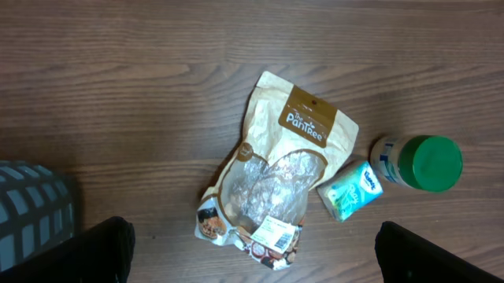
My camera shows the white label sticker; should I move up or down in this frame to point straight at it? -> down
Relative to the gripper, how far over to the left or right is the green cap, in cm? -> right: 20
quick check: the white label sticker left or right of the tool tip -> right
